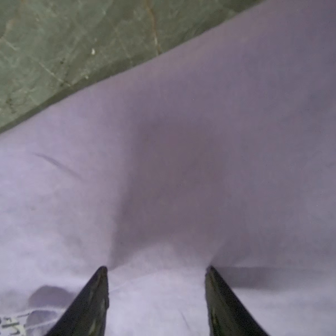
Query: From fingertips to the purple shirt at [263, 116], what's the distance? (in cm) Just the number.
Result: 8.5
